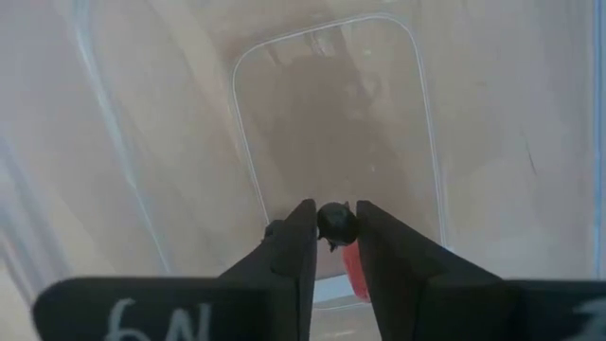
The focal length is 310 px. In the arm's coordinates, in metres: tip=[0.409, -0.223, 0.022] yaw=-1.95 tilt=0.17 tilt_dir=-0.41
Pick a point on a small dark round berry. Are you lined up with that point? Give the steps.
Small dark round berry: at (334, 222)
Spot straight below the gripper: (331, 222)
Gap right in the picture ≈ 0.000 m
Gap up in the picture ≈ 0.002 m
Picture right, in the arm's axes = (cos(yaw), sin(yaw)) = (cos(-1.95), sin(-1.95)) = (-0.370, -0.929)
Picture up, in the arm's axes = (-sin(yaw), cos(yaw)) = (0.929, -0.370)
Move = gap right * picture right + gap up * picture up = 0.000 * (-0.370, -0.929) + 0.002 * (0.929, -0.370) = (0.002, -0.001) m
Target = tip + move = (0.409, -0.223) + (0.002, -0.001) = (0.411, -0.224) m
Length of the move = sqrt(0.002^2 + (-0.001)^2) = 0.002 m
Lined up (within 0.02 m)? 0.002 < 0.02, so yes
